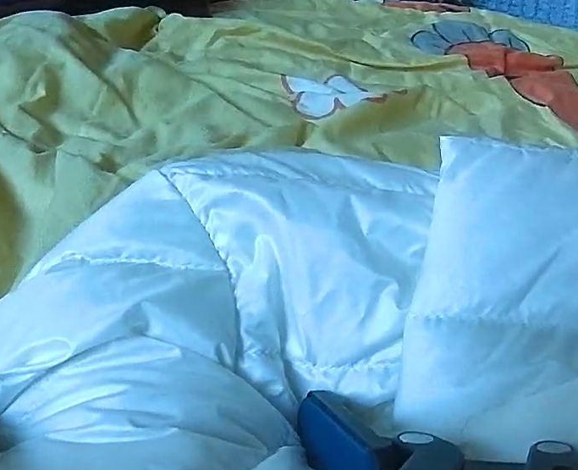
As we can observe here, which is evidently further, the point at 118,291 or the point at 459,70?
the point at 459,70

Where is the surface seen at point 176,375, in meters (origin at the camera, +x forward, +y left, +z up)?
(0.130, 0.023, -0.030)

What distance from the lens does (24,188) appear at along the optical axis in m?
0.20

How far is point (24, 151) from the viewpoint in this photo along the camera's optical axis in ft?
0.72

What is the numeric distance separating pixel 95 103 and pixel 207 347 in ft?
0.55

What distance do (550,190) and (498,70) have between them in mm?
244

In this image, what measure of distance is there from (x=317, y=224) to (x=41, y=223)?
0.309 ft

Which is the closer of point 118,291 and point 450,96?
point 118,291

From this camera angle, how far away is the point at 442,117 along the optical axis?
0.983ft

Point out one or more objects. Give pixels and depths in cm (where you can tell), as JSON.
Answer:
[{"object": "blue knitted blanket", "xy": [568, 8], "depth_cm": 58.5}, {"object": "white quilted puffer jacket", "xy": [314, 288]}]

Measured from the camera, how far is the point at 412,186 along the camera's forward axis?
0.540 feet

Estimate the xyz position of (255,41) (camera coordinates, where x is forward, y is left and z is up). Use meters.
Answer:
(0.363, 0.017, 0.114)

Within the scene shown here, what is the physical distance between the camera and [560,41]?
1.480 ft

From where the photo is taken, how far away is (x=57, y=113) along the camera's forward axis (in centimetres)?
25.7

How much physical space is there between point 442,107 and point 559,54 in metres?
0.18

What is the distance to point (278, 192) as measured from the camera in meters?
0.16

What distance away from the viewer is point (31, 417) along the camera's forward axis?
0.397 feet

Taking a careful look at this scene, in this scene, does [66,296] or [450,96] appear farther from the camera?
[450,96]
